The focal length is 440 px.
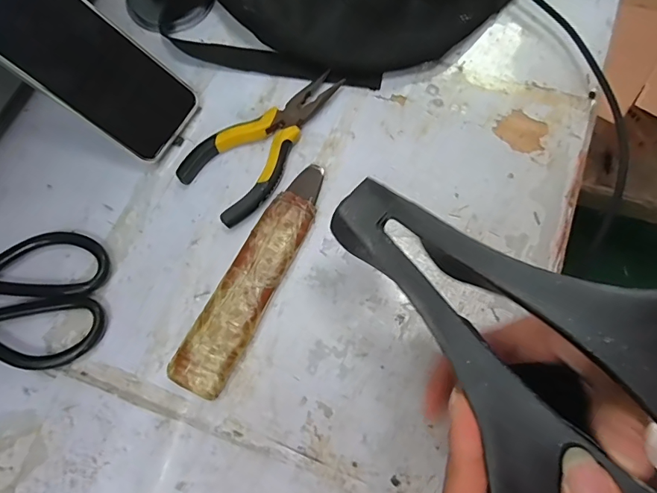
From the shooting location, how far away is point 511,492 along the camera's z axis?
188 mm

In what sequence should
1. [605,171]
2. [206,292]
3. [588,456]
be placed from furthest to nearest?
[605,171], [206,292], [588,456]

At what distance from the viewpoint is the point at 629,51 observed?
2.962 ft

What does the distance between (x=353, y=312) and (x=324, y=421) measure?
8.0 cm

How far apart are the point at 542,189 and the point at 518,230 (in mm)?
42

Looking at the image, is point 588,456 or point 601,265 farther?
point 601,265

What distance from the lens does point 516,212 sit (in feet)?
1.163

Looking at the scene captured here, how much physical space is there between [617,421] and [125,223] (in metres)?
0.346

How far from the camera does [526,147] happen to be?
0.374 metres

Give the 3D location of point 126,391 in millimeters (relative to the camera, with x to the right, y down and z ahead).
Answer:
(-145, 104, 317)

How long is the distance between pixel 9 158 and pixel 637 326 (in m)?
0.458

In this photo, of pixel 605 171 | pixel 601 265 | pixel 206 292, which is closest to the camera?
pixel 206 292

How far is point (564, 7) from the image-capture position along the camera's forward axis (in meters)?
0.412

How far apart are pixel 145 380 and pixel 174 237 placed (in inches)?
4.32

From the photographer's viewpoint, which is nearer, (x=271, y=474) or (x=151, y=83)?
(x=271, y=474)

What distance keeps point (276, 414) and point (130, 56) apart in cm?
29.9

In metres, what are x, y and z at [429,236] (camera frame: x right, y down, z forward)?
(0.052, -0.005, 0.227)

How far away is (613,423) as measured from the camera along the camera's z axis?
194 millimetres

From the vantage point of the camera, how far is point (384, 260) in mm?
230

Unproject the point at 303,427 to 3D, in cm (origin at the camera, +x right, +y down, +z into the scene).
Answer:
(-1.7, 12.7, 30.9)

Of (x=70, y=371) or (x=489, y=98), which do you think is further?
(x=489, y=98)

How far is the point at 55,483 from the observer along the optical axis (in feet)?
0.984

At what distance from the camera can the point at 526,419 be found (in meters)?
0.192
